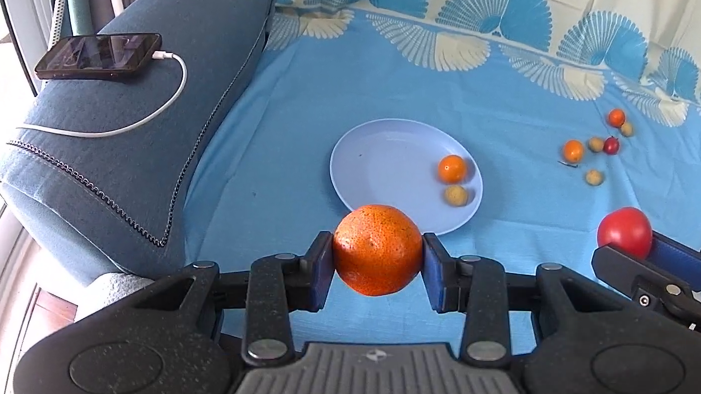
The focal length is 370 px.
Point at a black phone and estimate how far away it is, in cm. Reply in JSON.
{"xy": [104, 55], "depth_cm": 31.2}
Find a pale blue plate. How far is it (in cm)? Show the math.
Position in the image: (385, 161)
Endpoints: (333, 149), (481, 196)
Size in pixels = sqrt((481 - 333)**2 + (196 - 149)**2) = 155 px
Real size ~ 19.9 cm
Distance = focal length * real size / size in pixels = 370 * 19.9 / 155 = 47.5 cm
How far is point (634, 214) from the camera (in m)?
0.15
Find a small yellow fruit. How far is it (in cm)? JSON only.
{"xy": [455, 195], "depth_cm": 45.6}
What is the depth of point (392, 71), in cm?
64.5
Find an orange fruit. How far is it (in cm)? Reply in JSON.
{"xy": [377, 244], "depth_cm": 12.6}
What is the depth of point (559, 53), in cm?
78.4
